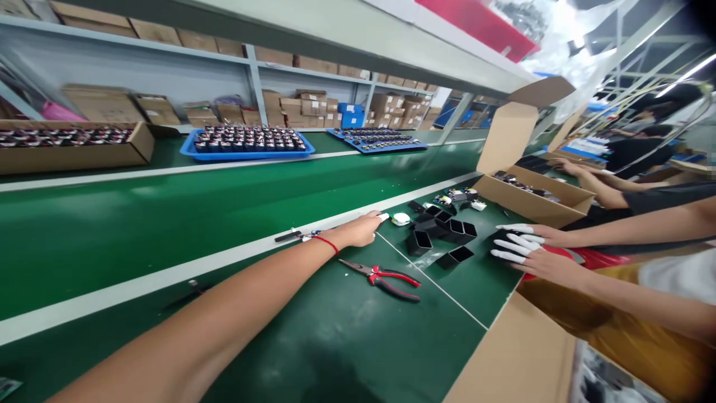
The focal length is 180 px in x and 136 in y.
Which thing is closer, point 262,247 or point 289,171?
point 262,247

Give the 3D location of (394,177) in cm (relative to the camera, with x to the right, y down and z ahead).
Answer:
(15.8, -12.3, 70.2)

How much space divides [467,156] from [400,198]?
49.61 inches

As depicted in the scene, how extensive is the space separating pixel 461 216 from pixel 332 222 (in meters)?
0.429

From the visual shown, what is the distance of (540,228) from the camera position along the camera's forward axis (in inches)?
16.81

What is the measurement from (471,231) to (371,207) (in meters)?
0.259

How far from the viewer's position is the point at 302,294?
0.301 metres

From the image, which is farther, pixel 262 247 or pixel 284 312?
pixel 262 247

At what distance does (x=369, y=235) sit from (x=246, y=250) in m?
0.237

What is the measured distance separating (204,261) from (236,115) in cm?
307.9

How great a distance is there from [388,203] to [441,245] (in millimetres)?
201

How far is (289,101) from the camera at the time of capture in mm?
2584

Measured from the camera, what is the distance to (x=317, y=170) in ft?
2.165

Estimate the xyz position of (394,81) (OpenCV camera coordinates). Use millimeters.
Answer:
(758, -3020, 3358)

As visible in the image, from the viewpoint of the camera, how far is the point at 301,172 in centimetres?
63.5

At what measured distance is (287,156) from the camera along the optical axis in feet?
2.249

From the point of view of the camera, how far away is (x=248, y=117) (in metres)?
2.471

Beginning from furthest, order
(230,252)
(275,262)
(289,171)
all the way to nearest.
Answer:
1. (289,171)
2. (230,252)
3. (275,262)

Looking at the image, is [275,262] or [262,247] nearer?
[275,262]

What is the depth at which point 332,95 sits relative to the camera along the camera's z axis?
2986 millimetres

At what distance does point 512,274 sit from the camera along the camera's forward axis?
1.302 feet

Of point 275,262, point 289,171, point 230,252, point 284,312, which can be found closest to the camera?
point 275,262

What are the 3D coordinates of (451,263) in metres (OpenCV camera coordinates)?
(0.212, 0.187, 0.387)
